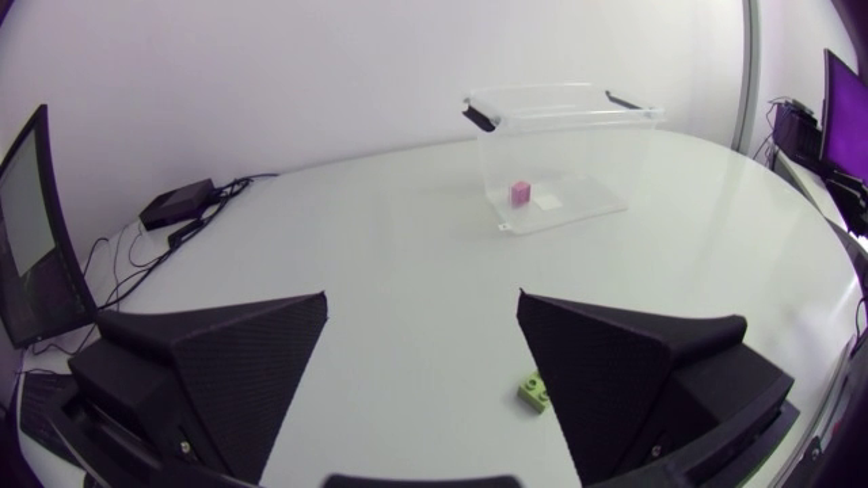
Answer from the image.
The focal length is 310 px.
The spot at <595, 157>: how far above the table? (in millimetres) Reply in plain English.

The spot at <595, 157> is 112 millimeters above the table.

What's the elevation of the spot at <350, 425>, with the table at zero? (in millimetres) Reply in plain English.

Measured up from the table, the spot at <350, 425> is at 0 millimeters.

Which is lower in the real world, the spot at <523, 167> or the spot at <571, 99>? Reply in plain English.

Of the spot at <523, 167> and the spot at <571, 99>, the spot at <523, 167> is lower.

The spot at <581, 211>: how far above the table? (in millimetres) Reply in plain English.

The spot at <581, 211> is 16 millimeters above the table.

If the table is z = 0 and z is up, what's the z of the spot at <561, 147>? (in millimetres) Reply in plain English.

Measured up from the table, the spot at <561, 147> is at 135 millimeters.

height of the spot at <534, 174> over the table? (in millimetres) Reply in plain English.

Measured up from the table, the spot at <534, 174> is at 99 millimeters.

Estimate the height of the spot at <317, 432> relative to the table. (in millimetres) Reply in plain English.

Measured up from the table, the spot at <317, 432> is at 0 millimeters.

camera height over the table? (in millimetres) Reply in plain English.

The camera is 270 millimeters above the table.

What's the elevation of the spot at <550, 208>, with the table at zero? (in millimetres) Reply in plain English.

Measured up from the table, the spot at <550, 208> is at 37 millimeters.

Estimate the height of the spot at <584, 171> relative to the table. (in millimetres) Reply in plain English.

The spot at <584, 171> is 92 millimeters above the table.

